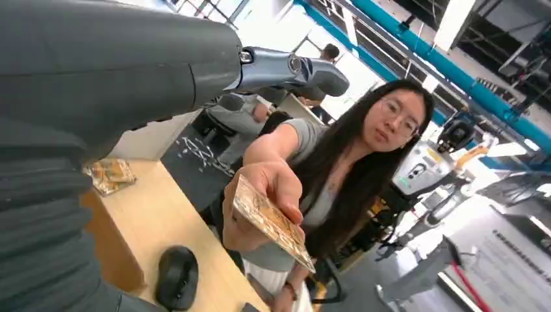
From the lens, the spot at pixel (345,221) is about 800 millimeters away.
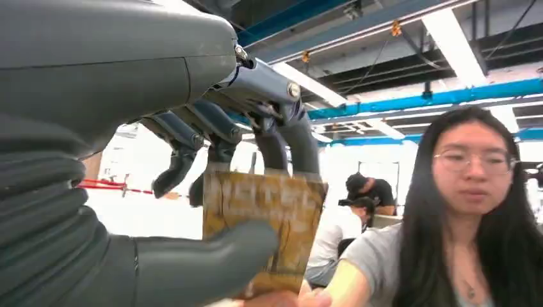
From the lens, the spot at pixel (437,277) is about 521 millimeters away.
